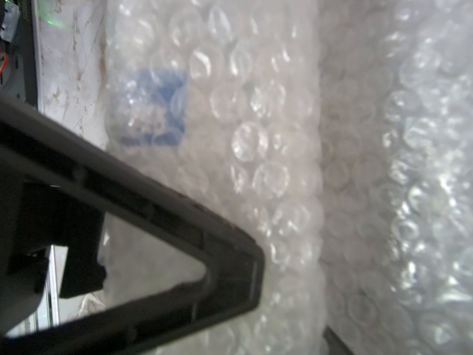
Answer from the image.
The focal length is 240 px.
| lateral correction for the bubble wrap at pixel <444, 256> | Right. |
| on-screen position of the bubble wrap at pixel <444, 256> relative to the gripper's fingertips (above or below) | Above. |
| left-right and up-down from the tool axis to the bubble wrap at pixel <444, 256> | Right: 8.0cm, then up: 2.9cm. |
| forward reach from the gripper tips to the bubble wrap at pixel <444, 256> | 0.5cm. |
